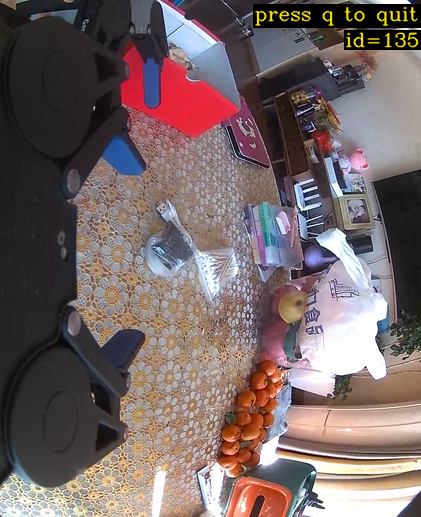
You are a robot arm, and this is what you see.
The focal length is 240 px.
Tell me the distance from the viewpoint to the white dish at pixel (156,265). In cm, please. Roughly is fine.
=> I'd say 29 cm.
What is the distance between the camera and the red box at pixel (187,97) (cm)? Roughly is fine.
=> About 31 cm from the camera.
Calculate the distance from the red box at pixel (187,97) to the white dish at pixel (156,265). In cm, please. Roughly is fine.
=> About 26 cm, straight-line.
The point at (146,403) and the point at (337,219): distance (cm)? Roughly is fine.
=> About 177 cm apart.
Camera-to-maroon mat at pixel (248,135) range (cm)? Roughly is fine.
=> Estimated at 57 cm.
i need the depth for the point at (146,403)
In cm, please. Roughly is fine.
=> It's 25 cm away.
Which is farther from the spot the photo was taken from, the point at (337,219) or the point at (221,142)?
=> My answer is the point at (337,219).
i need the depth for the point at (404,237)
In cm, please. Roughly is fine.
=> That's 130 cm.
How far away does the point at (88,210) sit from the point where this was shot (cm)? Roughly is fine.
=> I'd say 25 cm.
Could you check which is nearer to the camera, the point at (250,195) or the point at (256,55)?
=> The point at (250,195) sits closer.
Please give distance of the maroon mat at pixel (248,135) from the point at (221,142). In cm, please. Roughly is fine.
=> roughly 12 cm
